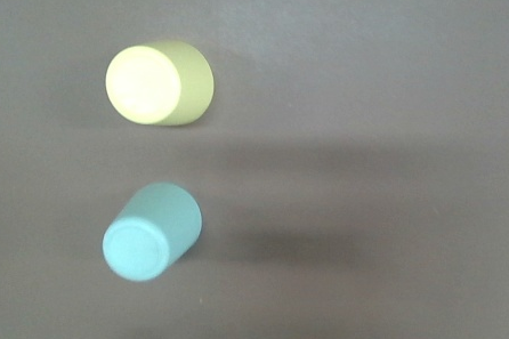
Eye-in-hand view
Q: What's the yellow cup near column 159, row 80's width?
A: roughly 0.062 m
